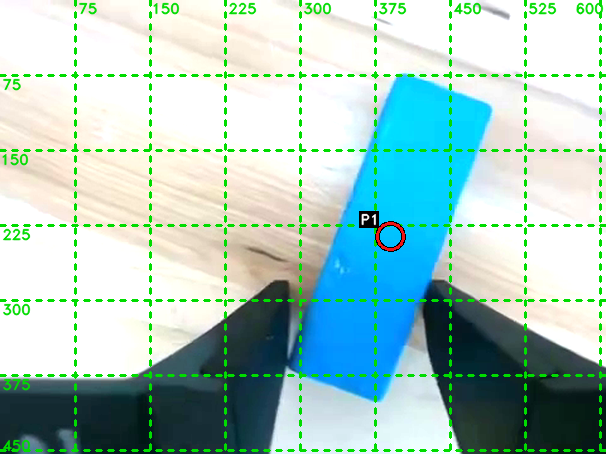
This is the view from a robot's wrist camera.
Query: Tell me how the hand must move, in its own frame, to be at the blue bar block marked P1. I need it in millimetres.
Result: 5 mm to the right, 22 mm up, 10 mm back
